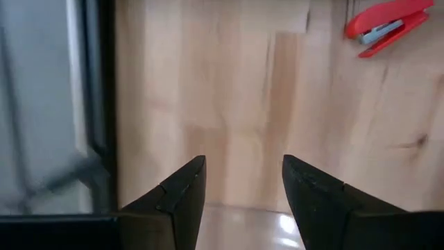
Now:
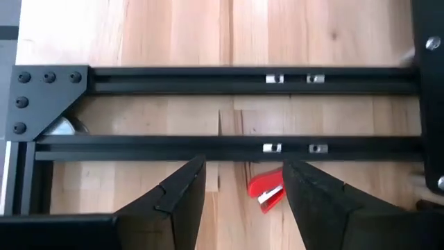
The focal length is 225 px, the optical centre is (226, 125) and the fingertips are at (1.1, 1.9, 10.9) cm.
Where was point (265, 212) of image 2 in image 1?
[367, 57]
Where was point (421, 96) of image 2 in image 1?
out of view
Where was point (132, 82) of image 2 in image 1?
out of view
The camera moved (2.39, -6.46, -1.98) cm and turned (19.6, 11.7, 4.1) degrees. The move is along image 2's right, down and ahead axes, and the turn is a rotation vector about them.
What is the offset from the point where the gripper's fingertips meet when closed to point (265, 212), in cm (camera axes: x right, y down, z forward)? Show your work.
Match in image 1: (367, 57)
Lens distortion: small
Corrected for the turn = (367, 57) rotated by (-19.6, -11.7, -4.1) degrees = (303, 132)
Parallax in y = 132 - 212 = -80 px
Pixels from centre = 132 - 125 = 7 px
Depth = (focal length * move down - pixels from centre * move ahead) / parallax = (225 * (-6.46) - 7 * (-1.98)) / (-80) = (-1453.5 - (-13.86)) / (-80) = -1439.64 / (-80) = 18.0 cm
Right of the camera = (x - centre x) * depth / focal length = (265 - 226) * 18.0 / 225 = 3.1 cm
Down from the camera = (y - centre y) * depth / focal length = (212 - 125) * 18.0 / 225 = 7.0 cm
From the fingertips = (right, down, depth) - fingertips = (3.1, 7.0, 18.0) - (1.1, 1.9, 10.9) = (2.0, 5.1, 7.1) cm
Would the fingertips close on that exact spot? no
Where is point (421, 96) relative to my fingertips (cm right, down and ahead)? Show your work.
Match in image 1: out of view, so can't triangulate
Depth: about 17.2 cm
Right of the camera: about 15.1 cm
Down from the camera: about -2.2 cm
From the fingertips = (right, down, depth) - fingertips = (15.1, -2.2, 17.2) - (1.1, 1.9, 10.9) = (14.0, -4.1, 6.3) cm
Would the fingertips close on that exact spot? no
